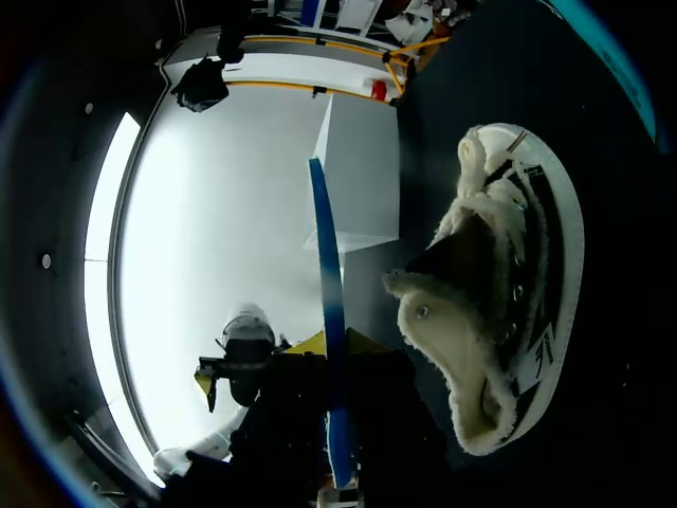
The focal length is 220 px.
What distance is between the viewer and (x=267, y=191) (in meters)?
1.503

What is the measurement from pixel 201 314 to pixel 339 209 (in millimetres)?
1488

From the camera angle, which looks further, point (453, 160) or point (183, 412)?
point (183, 412)

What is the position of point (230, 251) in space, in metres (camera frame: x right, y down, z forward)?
(-0.761, -0.004, 1.420)

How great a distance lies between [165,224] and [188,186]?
341 mm

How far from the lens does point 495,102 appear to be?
0.153 m

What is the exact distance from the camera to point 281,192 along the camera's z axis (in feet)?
5.011

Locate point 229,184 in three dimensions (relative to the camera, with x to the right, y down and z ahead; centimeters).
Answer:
(-80.9, -49.0, 143.8)

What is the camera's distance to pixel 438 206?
0.271 metres

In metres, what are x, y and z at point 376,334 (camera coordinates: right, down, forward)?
(0.073, 0.170, 0.432)

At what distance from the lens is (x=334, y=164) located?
14.06 inches

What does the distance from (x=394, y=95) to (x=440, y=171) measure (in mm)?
2174

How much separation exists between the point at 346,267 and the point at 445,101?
551 millimetres

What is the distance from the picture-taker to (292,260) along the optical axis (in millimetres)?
1520

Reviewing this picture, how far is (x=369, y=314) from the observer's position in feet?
1.555

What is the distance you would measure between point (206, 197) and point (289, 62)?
143.9 centimetres

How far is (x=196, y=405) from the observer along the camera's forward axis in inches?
48.48

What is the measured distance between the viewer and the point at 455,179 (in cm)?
23.6

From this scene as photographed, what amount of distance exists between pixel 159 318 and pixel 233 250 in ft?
2.759

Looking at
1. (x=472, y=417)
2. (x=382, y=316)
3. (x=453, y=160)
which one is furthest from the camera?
(x=382, y=316)

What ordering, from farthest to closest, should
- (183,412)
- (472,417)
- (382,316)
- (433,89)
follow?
(183,412)
(382,316)
(433,89)
(472,417)

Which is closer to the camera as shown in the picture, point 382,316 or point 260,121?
point 382,316

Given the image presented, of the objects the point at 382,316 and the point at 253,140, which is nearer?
the point at 382,316
